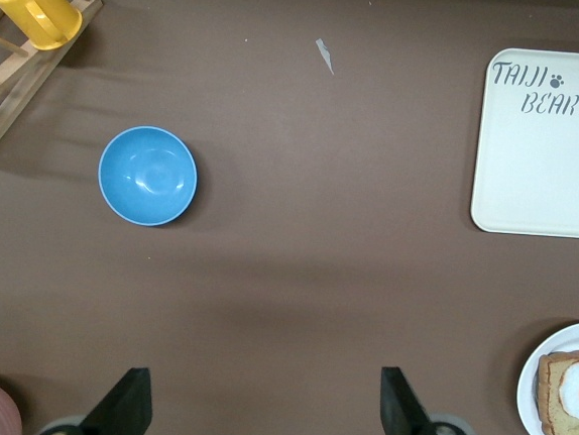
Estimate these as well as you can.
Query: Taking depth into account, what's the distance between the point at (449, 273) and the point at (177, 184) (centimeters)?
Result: 42.9
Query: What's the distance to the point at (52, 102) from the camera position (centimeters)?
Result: 57.6
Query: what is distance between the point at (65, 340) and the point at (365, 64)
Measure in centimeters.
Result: 62.3
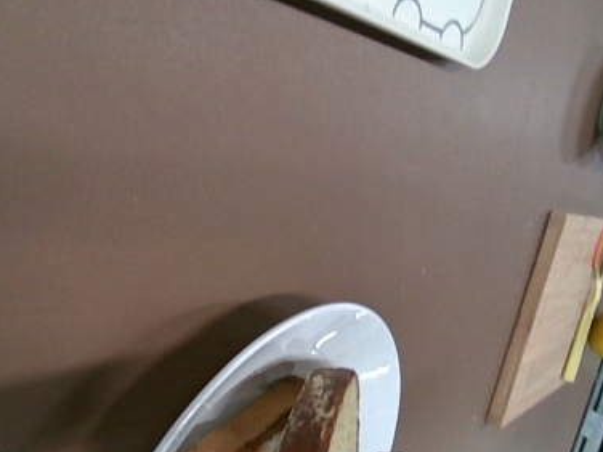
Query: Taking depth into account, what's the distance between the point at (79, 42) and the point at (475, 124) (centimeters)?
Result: 31.4
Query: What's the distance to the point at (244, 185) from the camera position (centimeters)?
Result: 25.4
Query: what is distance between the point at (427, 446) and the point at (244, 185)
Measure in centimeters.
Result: 37.4
